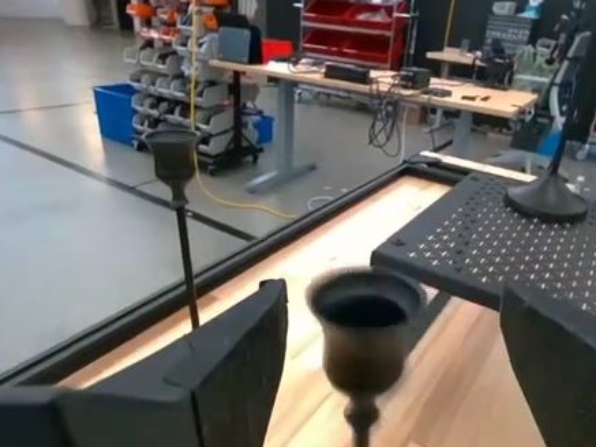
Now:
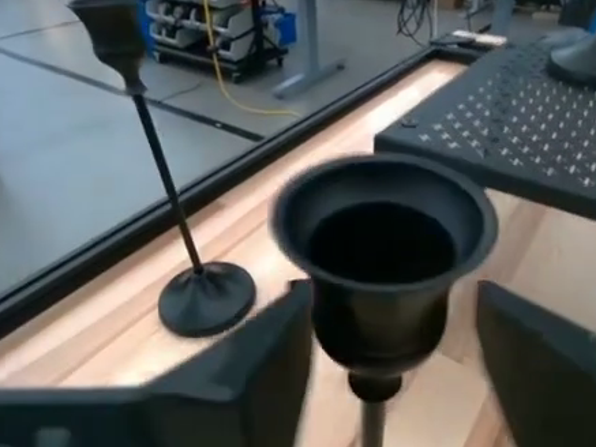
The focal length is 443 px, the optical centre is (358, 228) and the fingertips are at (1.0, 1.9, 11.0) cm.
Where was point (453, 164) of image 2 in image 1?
[435, 279]
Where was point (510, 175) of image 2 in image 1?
[482, 290]
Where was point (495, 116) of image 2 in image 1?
[466, 239]
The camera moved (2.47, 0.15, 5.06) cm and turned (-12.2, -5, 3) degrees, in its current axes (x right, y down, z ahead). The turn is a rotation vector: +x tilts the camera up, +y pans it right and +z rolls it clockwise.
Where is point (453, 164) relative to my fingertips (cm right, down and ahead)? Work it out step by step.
Match in image 1: (435, 279)
Lens distortion: small
Corrected for the turn = (435, 279) rotated by (12.2, 5, -3) degrees = (476, 179)
Shift in x = 476 − 453 = 23 px
Pixels from centre = 476 − 358 = 118 px
Depth = (focal length × move right − pixels from centre × move ahead) / shift = (443 × 2.47 − 118 × 5.06) / 23 = (1094.21 − 597.08) / 23 = 497.13 / 23 = 21.6 cm
Right of the camera = (x − centre x) × depth / focal length = (453 − 358) × 21.6 / 443 = 4.6 cm
Down from the camera = (y − centre y) × depth / focal length = (164 − 228) × 21.6 / 443 = -3.1 cm
From the fingertips = (right, down, depth) − fingertips = (4.6, -3.1, 21.6) − (1.0, 1.9, 11.0) = (3.6, -5.0, 10.6) cm
Would closing now pinch that exact spot? no
